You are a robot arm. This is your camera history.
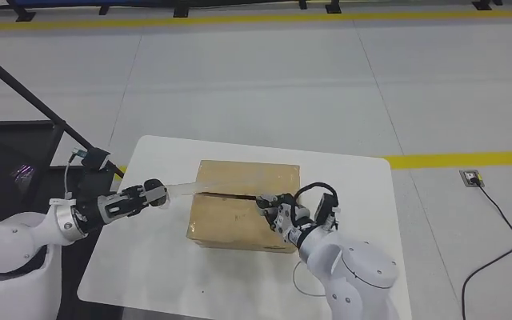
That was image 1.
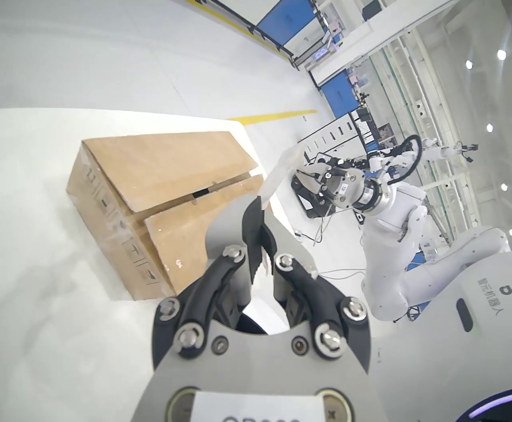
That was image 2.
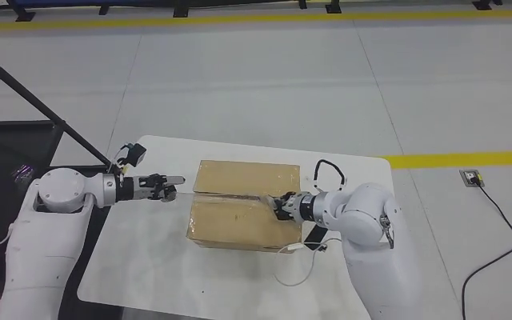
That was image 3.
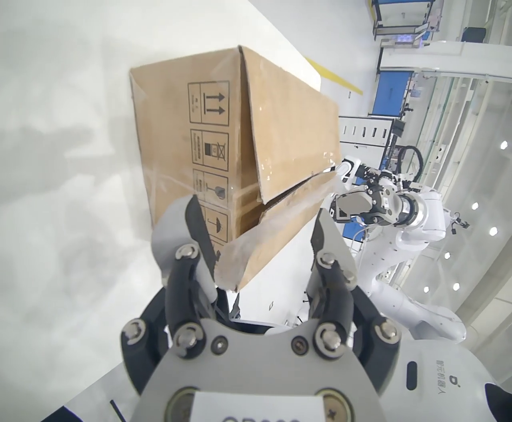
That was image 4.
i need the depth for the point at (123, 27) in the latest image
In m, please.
0.19 m
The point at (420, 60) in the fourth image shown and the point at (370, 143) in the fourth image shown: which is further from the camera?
the point at (420, 60) in the fourth image shown
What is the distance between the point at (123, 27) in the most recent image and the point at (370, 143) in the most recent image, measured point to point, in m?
3.08 m
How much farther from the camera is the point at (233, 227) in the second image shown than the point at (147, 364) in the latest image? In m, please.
0.04 m
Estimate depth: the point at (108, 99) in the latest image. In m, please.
0.20 m
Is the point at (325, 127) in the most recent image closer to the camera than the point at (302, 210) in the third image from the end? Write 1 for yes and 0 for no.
1
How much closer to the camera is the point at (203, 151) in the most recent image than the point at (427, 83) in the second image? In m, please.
4.50 m
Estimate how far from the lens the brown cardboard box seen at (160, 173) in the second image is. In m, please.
0.28 m
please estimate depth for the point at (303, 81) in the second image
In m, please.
4.70 m
